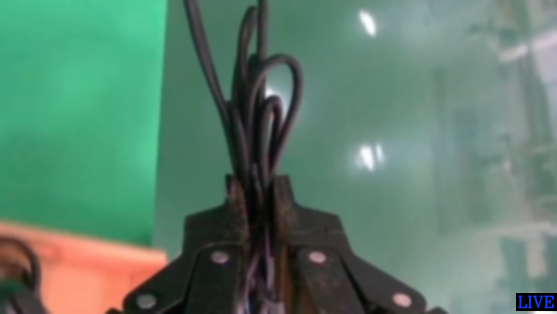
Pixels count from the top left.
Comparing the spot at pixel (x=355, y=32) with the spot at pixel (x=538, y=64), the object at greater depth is the spot at pixel (x=538, y=64).
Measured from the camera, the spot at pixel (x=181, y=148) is 1.30 metres away.
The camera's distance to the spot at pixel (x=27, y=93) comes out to 0.39 metres.
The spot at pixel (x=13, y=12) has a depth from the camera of 0.40 metres.
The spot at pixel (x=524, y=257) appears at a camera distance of 2.69 metres.
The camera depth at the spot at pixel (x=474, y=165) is 2.66 metres.
